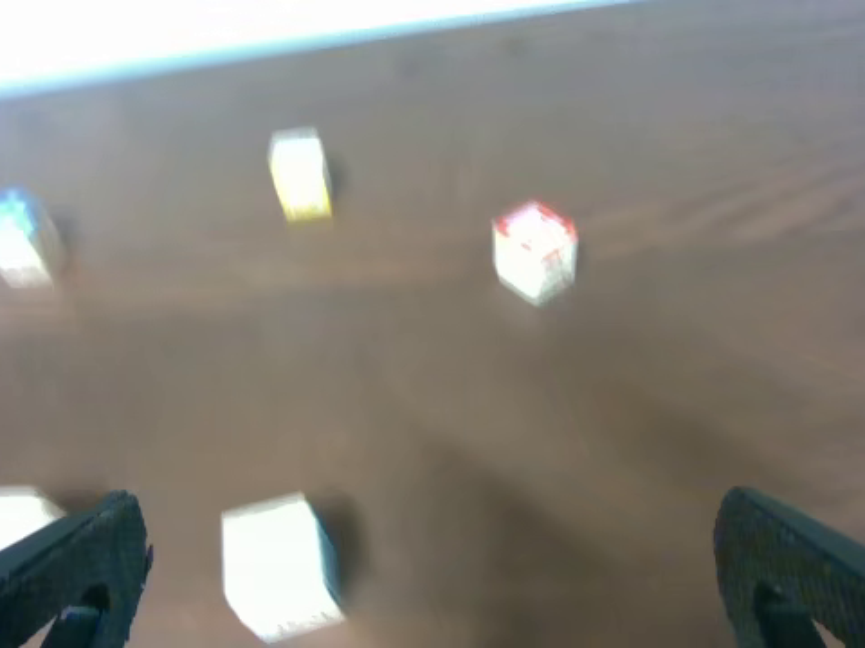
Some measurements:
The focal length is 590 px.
how far is the block @ x=280, y=573 off the gripper centerline, left or right? left by 4.7 cm
Please tell me if, in the camera image, the end effector must shift up or down to be aimed at the block @ x=280, y=573. down
find the forward offset of the block @ x=280, y=573 from the fingertips along the approach axis 6.9 cm
